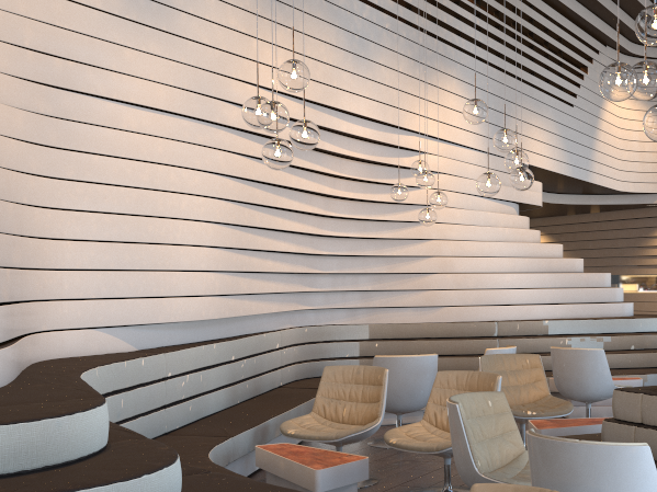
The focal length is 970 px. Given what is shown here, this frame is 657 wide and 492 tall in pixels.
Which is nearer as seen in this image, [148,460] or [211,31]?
[148,460]

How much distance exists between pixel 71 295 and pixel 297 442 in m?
2.73

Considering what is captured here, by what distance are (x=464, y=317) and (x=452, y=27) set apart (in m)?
3.20

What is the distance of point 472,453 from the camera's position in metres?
4.57

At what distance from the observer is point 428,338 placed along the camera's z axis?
407 inches

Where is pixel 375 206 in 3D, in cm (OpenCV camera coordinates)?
(48, -40, 986)

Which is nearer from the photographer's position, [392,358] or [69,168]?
[69,168]

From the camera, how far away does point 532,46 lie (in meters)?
13.1

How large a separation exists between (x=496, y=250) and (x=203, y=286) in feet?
15.6

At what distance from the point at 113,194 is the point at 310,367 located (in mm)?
3990

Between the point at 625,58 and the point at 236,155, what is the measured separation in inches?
436

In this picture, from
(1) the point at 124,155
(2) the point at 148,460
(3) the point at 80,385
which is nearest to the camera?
(2) the point at 148,460

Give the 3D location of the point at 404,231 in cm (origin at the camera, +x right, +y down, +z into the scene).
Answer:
(80, -15, 1015)

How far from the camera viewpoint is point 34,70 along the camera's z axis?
5.80 m

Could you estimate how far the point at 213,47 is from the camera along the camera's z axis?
726 centimetres

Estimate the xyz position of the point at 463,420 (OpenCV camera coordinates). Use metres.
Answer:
(0.65, 0.85, 4.62)

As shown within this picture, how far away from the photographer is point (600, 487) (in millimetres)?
3405

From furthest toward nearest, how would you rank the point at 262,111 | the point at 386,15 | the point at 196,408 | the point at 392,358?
1. the point at 386,15
2. the point at 392,358
3. the point at 196,408
4. the point at 262,111

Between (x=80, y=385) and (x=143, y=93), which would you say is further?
(x=143, y=93)

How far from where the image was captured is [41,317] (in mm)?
5666

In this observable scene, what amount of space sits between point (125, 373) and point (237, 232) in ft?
7.13

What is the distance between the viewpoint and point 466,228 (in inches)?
423

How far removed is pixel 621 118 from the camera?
16.5 m
